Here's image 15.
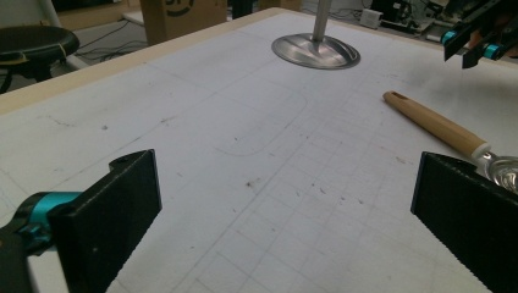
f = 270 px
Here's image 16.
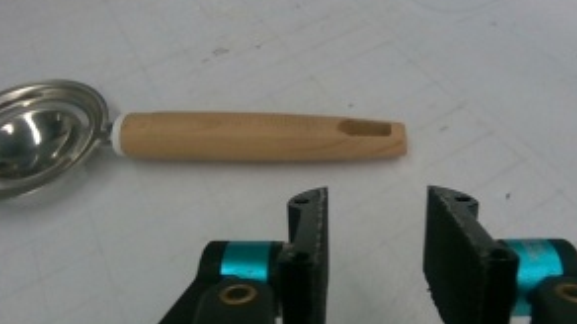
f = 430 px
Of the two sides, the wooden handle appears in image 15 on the right.
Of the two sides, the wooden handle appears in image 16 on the left.
